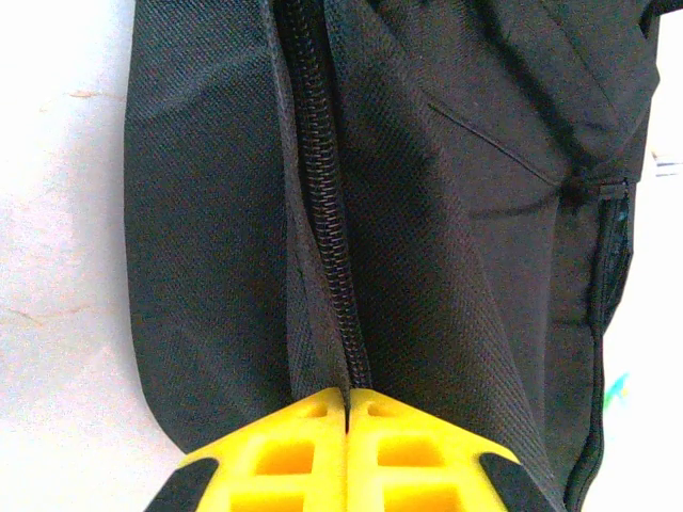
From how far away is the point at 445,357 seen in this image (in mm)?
120

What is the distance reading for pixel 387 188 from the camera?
0.12 meters

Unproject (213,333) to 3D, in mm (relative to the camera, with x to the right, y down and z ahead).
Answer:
(-43, 26, 142)

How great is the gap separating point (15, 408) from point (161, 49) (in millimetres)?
123

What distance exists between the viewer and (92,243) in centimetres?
14.1

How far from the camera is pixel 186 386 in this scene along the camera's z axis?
14.8 centimetres

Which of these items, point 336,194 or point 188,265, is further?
point 188,265

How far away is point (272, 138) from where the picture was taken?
0.14 m

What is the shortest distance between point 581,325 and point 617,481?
354mm

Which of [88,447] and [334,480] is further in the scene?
[88,447]

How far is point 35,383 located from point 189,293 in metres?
0.05

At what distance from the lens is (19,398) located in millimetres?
129

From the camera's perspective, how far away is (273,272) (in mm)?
140

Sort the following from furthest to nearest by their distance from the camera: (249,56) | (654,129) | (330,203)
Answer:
(654,129)
(249,56)
(330,203)

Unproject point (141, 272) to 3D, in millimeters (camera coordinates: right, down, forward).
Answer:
(-69, 6, 143)

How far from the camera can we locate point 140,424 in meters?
0.15

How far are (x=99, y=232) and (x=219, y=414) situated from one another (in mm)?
75

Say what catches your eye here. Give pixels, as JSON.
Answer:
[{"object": "student bag", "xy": [459, 212]}]
